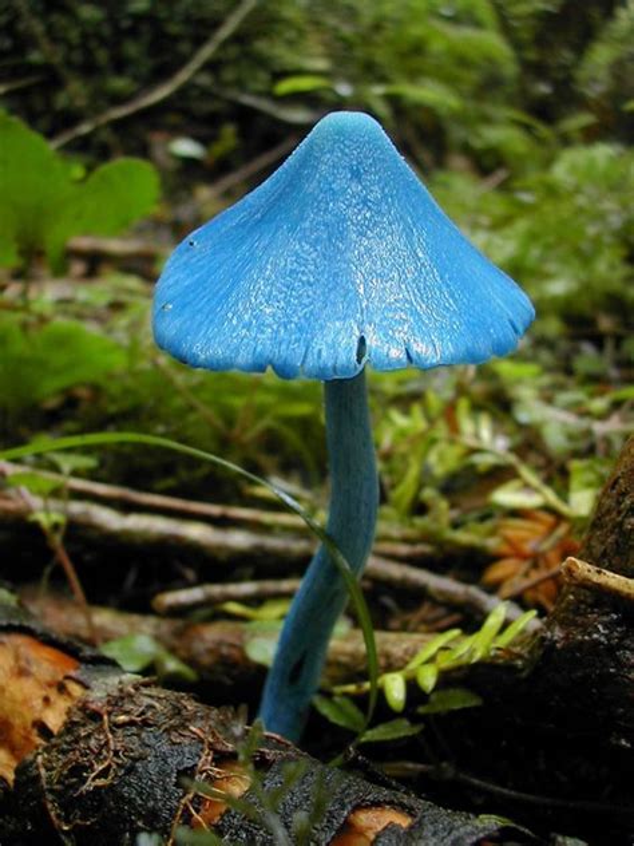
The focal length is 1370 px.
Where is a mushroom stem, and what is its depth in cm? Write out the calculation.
Position in the image: (321, 569)
Edges: (284, 735), (364, 374)
Size in pixels = √((364 − 284)² + (735 − 374)²) = 370 px
Actual size ≈ 3.9 cm
Depth = focal length × actual size / size in pixels = 1370 × 3.9 / 370 = 14.4 cm
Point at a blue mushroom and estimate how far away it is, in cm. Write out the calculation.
Position in the image: (336, 320)
Edges: (293, 738), (352, 117)
Size in pixels = √((352 − 293)² + (738 − 117)²) = 624 px
Actual size ≈ 5.9 cm
Depth = focal length × actual size / size in pixels = 1370 × 5.9 / 624 = 13.0 cm
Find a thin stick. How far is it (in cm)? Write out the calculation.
Position in the image: (222, 593)
Edges: (153, 604), (300, 582)
Size in pixels = √((300 − 153)² + (604 − 582)²) = 149 px
Actual size ≈ 1.8 cm
Depth = focal length × actual size / size in pixels = 1370 × 1.8 / 149 = 16.6 cm
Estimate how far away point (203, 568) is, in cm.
18.3
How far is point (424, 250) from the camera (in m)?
0.131
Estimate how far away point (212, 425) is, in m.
0.200
